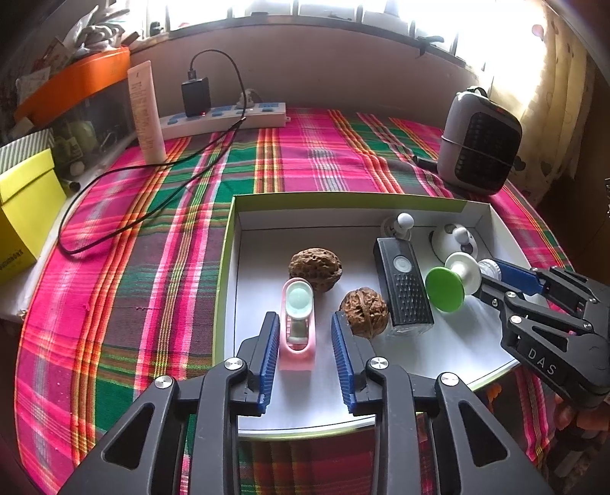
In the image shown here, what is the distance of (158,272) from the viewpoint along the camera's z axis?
154 mm

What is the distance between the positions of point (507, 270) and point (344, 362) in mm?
158

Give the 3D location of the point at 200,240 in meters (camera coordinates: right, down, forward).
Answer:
(-0.083, -0.015, 0.174)

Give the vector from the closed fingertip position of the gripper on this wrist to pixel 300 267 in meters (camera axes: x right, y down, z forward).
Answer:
(-0.002, -0.030, 0.003)

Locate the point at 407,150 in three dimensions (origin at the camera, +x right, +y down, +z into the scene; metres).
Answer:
(0.159, -0.168, 0.312)

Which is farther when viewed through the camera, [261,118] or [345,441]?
[261,118]

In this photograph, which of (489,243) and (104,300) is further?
(489,243)

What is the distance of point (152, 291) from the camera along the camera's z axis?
144 mm

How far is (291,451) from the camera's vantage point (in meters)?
0.092

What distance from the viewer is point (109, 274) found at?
0.148 meters

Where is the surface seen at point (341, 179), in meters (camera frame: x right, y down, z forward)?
(0.039, -0.085, 0.238)

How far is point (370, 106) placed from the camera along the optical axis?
449 millimetres

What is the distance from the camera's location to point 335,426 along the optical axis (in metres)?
0.099

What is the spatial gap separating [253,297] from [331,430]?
3.70 inches

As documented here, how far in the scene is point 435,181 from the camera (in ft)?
0.844

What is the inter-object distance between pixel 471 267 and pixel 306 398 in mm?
136

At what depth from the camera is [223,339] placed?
0.345 feet

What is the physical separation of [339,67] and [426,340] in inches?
20.79

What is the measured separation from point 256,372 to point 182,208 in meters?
0.180

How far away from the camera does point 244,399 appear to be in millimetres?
65

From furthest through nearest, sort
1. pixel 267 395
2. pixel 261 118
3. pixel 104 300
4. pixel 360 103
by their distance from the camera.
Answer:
pixel 360 103 > pixel 261 118 > pixel 104 300 > pixel 267 395

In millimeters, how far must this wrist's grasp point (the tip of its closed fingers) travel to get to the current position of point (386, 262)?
62

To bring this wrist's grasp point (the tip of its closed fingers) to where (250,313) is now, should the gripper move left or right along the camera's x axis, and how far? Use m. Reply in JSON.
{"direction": "left", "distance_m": 0.033}

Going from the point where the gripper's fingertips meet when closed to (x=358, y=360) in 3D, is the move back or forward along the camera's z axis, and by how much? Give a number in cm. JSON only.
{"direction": "back", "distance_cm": 4.9}

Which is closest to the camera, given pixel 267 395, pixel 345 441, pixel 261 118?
pixel 267 395

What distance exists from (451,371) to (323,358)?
0.283 ft

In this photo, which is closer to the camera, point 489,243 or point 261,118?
point 489,243
